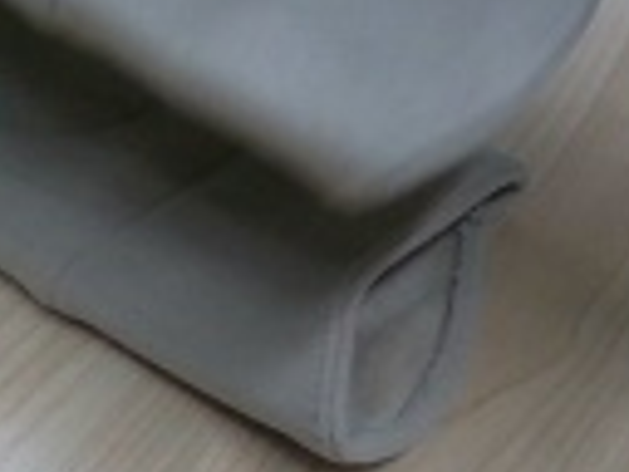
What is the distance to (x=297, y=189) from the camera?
213 mm

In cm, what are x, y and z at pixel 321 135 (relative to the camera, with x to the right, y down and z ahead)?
(0.0, -1.5, 16.6)

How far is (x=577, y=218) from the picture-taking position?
0.221 m

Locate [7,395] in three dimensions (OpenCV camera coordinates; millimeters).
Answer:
(-49, 25, 164)

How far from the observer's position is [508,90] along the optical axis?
169 millimetres

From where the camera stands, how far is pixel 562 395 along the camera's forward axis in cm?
18.4

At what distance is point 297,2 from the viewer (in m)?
0.175

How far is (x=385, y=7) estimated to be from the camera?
0.175m

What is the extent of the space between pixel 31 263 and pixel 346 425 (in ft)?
0.209

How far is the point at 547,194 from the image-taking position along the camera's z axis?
226mm

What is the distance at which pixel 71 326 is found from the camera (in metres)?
0.177

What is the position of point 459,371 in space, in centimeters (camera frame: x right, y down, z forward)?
(2.4, 2.3, 18.4)

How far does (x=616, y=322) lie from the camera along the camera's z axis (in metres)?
0.200

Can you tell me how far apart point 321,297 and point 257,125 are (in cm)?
3.7
